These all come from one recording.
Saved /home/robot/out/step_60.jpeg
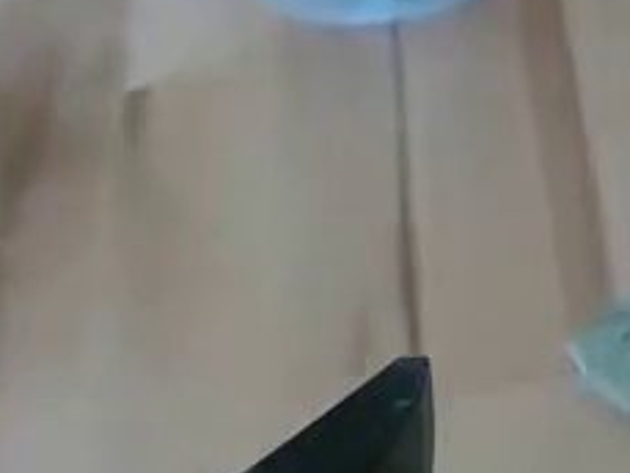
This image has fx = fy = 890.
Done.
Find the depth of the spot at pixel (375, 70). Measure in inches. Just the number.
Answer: 8.9
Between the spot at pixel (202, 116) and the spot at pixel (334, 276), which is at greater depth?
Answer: spot at pixel (202, 116)
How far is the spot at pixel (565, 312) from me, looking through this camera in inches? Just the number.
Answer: 6.8
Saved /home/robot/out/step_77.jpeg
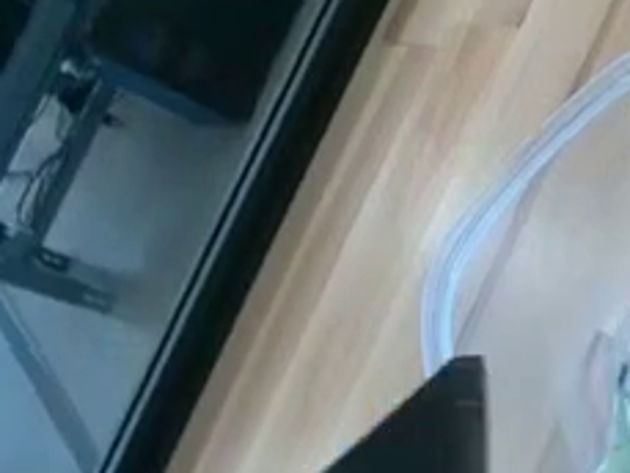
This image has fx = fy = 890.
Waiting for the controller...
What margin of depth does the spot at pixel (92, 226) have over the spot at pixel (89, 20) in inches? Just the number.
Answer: 34.8
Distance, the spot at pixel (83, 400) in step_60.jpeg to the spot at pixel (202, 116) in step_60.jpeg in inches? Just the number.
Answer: 3.1
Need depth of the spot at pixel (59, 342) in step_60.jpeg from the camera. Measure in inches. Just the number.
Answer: 9.4
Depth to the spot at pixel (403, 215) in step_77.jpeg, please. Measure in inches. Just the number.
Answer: 11.9
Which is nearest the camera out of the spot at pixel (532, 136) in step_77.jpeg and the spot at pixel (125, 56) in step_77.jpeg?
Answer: spot at pixel (532, 136) in step_77.jpeg
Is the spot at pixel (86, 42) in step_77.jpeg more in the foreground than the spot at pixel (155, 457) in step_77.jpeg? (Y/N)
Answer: N
